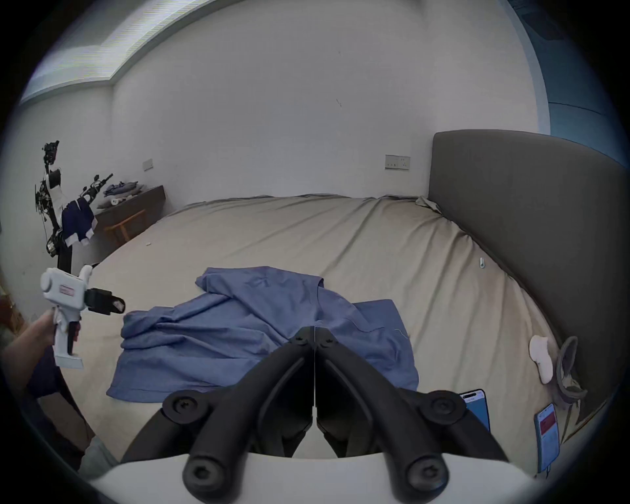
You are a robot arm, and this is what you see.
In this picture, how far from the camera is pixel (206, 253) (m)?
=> 0.631
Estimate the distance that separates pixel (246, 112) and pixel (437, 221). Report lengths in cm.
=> 138.7
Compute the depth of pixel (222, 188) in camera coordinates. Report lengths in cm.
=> 131.9
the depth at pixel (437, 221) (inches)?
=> 32.2
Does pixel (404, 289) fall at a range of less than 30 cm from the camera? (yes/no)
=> No
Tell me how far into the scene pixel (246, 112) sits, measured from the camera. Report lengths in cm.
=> 100.3
